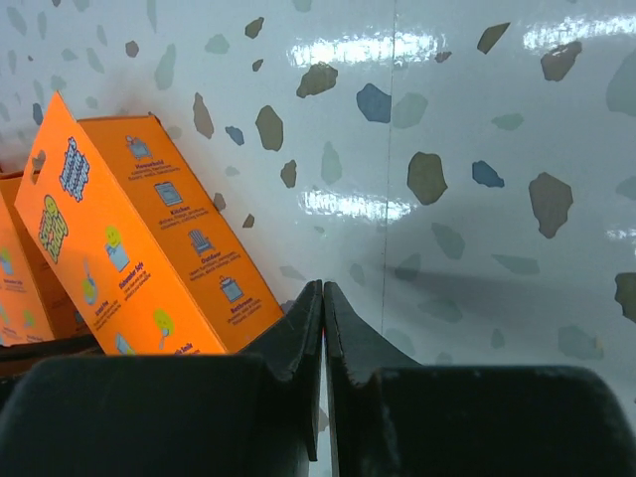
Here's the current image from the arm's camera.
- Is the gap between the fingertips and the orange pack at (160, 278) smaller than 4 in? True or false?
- true
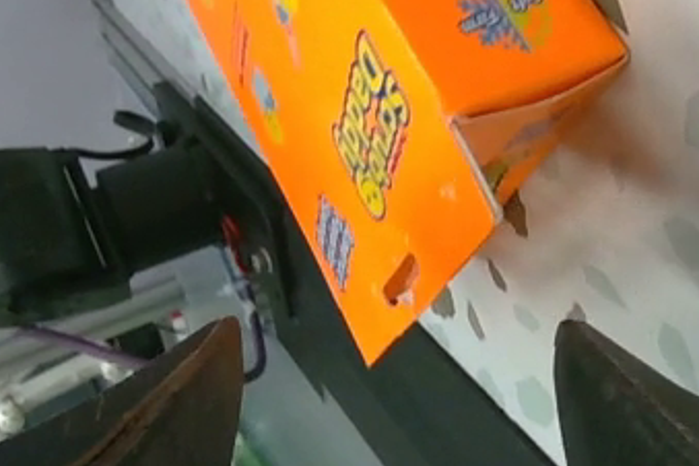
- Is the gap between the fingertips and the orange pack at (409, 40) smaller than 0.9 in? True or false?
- false
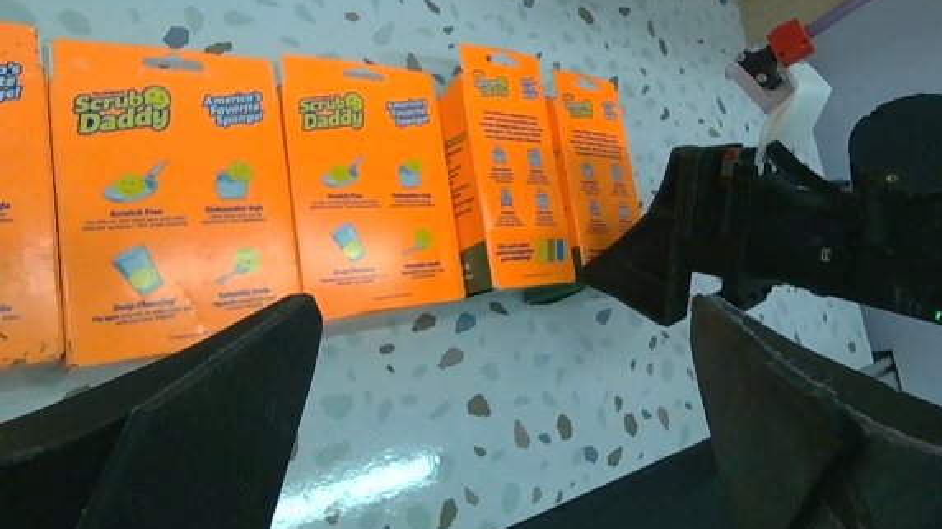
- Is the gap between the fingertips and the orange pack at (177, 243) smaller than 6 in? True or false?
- false
